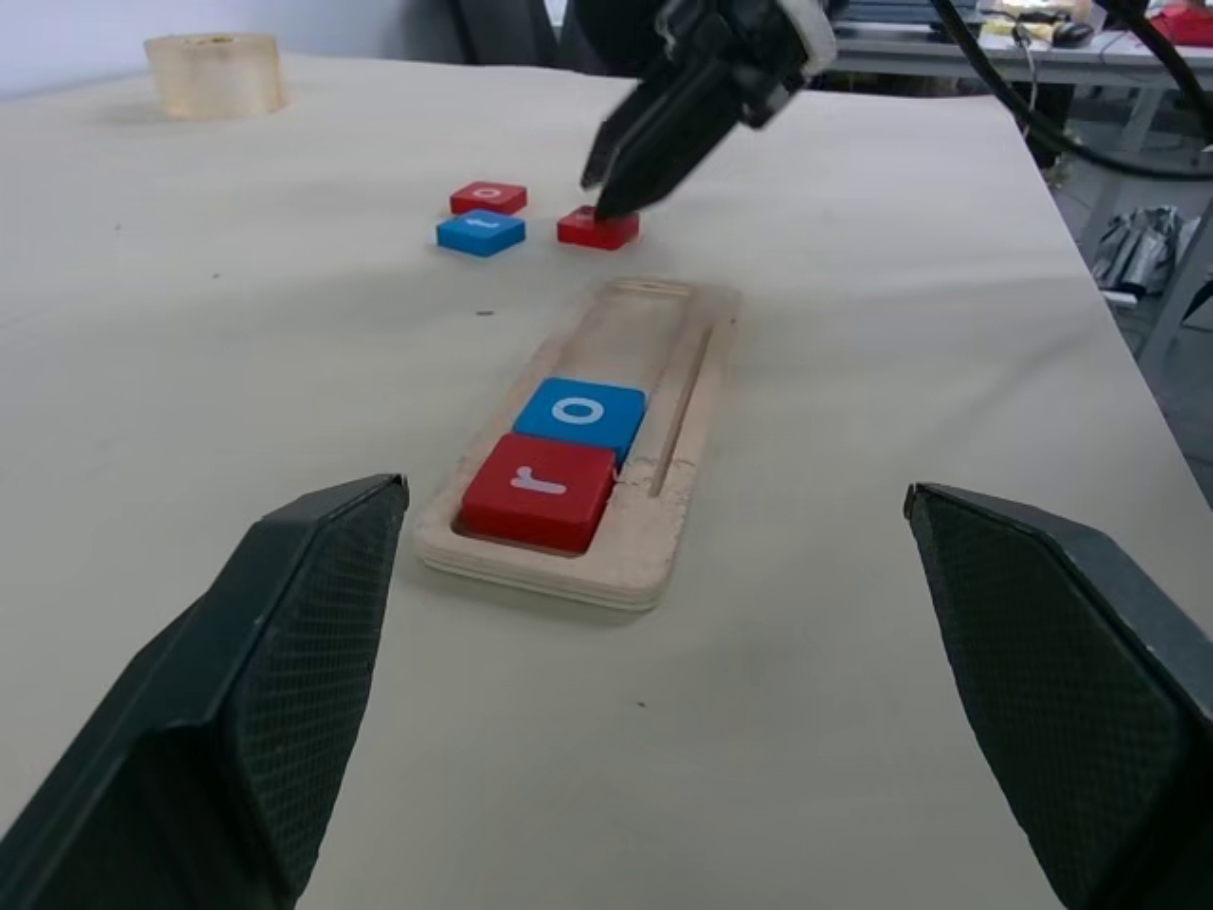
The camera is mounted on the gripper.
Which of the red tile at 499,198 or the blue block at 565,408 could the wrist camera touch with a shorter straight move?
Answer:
The blue block
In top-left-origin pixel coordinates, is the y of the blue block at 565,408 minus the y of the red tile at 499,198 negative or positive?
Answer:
Positive
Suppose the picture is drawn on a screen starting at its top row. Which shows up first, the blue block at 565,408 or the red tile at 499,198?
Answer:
The red tile
